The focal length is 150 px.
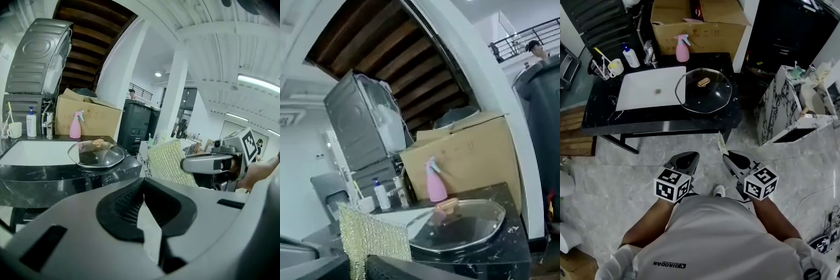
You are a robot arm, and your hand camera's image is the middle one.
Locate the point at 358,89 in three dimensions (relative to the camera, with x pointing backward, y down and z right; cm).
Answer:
(-124.5, -44.8, -49.7)

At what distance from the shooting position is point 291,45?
3.905 ft

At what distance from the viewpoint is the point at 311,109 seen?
271.1cm

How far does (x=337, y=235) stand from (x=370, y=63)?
2020mm

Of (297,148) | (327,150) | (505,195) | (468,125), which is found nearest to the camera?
(505,195)

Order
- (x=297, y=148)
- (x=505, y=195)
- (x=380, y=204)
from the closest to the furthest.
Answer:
(x=505, y=195)
(x=380, y=204)
(x=297, y=148)

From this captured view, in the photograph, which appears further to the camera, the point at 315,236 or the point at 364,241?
the point at 315,236

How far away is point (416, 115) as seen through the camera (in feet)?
9.667

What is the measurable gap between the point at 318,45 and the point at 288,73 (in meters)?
0.529

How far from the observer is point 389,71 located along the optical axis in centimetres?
210.8

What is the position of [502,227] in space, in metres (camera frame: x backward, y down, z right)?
(-0.338, 0.193, 0.217)

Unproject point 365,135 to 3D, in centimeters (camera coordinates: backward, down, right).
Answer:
(-125.5, -5.1, -45.6)

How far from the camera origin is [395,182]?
0.812 meters

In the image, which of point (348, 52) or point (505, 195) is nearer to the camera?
point (505, 195)

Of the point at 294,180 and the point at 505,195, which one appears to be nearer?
the point at 505,195

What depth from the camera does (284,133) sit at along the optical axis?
2.016m

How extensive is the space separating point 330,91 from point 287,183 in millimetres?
1668

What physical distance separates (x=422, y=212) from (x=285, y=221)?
2182 mm

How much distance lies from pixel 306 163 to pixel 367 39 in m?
2.180

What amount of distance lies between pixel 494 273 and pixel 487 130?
1.769ft

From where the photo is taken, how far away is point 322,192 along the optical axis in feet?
6.596

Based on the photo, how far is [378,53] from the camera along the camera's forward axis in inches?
73.79

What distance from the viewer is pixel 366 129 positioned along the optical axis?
1.247 meters
